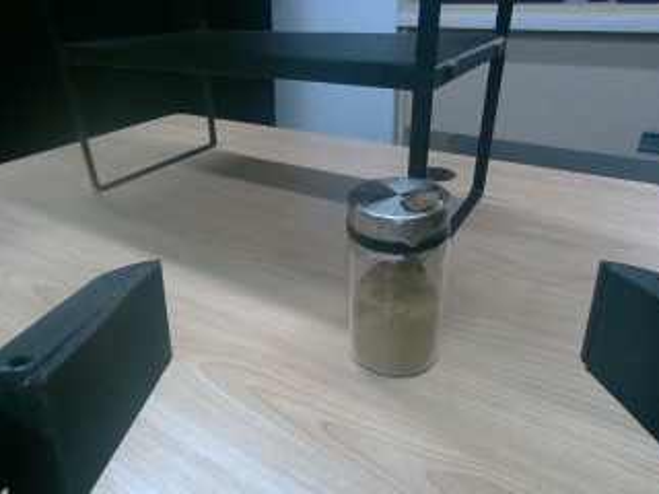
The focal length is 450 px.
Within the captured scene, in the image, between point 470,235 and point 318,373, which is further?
point 470,235

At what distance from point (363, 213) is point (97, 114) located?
1.141 meters

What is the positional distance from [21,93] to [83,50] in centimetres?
67.7

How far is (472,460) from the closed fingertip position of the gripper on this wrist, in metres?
0.210

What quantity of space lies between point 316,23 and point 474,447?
6.176 ft

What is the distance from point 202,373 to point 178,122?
2.518ft

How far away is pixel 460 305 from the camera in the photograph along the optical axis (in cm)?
39.6

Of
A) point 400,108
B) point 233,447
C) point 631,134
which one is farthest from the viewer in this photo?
point 400,108

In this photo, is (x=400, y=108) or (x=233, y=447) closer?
(x=233, y=447)

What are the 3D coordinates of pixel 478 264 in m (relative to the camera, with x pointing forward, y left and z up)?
(0.451, -0.151, -0.018)

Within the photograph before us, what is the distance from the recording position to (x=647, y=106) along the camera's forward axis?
4.665ft

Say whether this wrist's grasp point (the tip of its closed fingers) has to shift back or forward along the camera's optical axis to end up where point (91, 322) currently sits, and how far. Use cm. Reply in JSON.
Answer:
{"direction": "back", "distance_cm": 4.1}

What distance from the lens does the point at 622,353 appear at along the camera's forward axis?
0.084m

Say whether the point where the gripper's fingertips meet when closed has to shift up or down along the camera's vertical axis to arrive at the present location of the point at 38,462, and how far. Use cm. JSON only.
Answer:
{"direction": "down", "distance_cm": 2.1}

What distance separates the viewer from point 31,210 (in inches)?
23.23

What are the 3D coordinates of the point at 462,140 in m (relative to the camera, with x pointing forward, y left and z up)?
(1.815, -0.542, 0.432)

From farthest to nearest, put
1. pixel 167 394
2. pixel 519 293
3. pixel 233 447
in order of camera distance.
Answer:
1. pixel 519 293
2. pixel 167 394
3. pixel 233 447

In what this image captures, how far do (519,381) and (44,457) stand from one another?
31.8cm

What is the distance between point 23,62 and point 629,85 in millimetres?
1716

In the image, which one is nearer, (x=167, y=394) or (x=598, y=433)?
(x=598, y=433)

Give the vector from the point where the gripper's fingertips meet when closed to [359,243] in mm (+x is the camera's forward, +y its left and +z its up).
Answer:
(165, -8, 10)

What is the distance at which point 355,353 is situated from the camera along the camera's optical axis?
0.335 metres

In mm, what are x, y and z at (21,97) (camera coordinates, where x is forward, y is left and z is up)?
(1037, 714, 347)

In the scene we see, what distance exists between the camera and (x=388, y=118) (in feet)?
6.157

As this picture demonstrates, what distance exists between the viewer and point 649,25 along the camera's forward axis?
1.297m

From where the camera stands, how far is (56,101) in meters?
1.098

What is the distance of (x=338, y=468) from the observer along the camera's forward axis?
26.5cm
